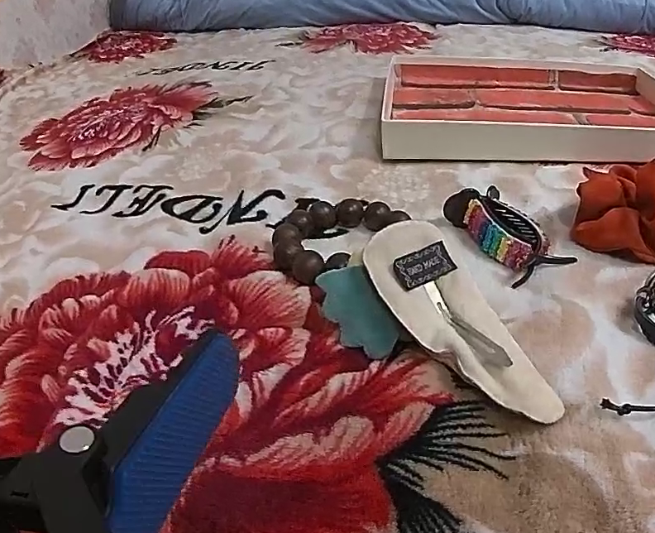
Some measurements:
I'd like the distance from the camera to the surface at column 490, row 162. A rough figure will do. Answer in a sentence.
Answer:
The surface at column 490, row 162 has a depth from the camera of 41 centimetres.
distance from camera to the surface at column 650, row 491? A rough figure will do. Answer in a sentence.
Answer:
The distance between the camera and the surface at column 650, row 491 comes out to 15 centimetres.
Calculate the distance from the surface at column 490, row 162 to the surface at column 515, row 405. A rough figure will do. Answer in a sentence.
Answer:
Taking depth into account, the surface at column 490, row 162 and the surface at column 515, row 405 are 27 centimetres apart.
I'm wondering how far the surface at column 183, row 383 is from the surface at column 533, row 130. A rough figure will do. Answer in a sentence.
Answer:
The surface at column 533, row 130 and the surface at column 183, row 383 are 37 centimetres apart.
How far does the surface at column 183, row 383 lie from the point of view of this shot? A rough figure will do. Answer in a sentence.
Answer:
The distance from the camera to the surface at column 183, row 383 is 10 centimetres.
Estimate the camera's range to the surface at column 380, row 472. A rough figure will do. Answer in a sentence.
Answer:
The surface at column 380, row 472 sits 18 centimetres from the camera.
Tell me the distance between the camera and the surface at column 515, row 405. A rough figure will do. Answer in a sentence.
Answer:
Along the camera's viewing axis, the surface at column 515, row 405 is 19 centimetres out.
